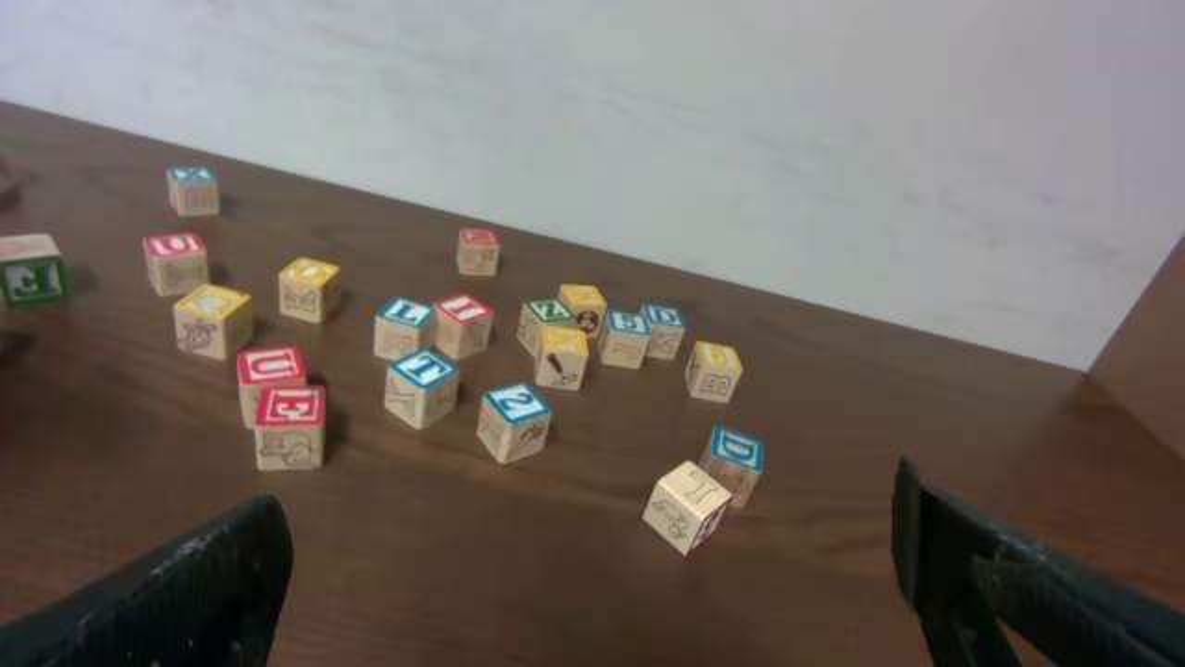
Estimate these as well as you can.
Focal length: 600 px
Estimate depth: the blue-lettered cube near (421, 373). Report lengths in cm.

~33.8 centimetres

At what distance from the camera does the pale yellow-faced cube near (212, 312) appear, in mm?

~341 millimetres

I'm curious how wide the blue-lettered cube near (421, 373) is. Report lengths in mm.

~38 millimetres

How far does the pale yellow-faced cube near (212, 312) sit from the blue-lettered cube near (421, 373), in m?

~0.126 metres

